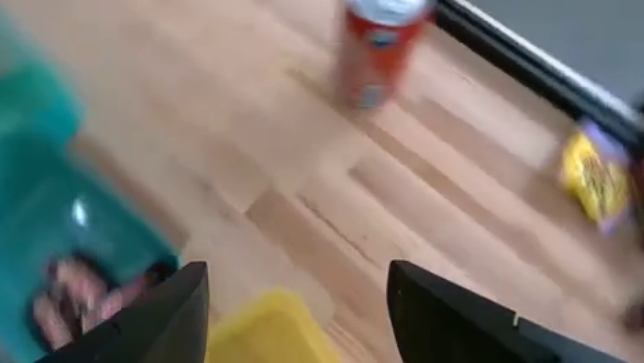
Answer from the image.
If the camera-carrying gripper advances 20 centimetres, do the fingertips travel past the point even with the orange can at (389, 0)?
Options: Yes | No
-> No
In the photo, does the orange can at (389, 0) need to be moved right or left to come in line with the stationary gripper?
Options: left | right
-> left
